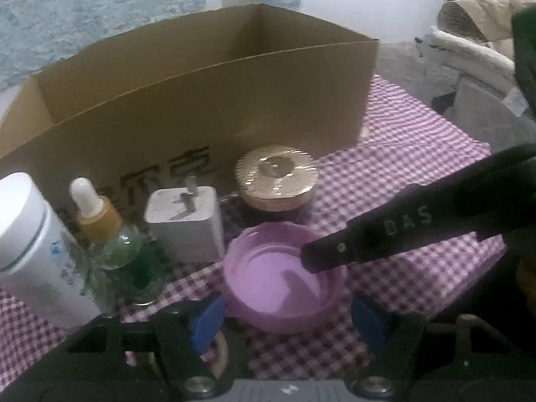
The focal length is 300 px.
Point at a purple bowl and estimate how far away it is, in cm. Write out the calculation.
Location: (269, 289)
Edges: (223, 277), (345, 277)
Apparent size = 345 - 223 = 122 px
Real size ~ 7.2 cm
Distance from the camera = focal length * real size / apparent size = 300 * 7.2 / 122 = 17.7 cm
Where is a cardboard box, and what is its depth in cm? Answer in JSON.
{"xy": [157, 103], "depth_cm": 15.5}
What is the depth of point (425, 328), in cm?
8.4
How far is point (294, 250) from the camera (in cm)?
20.2
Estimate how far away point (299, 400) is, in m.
0.055
